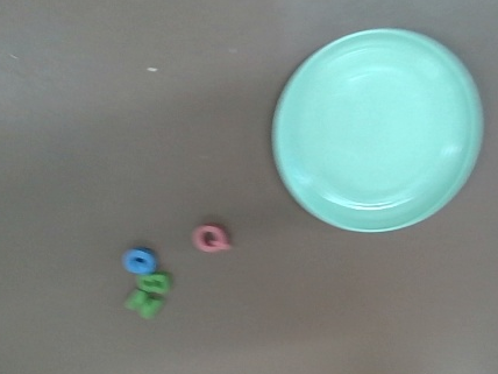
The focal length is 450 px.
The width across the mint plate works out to 203 mm.
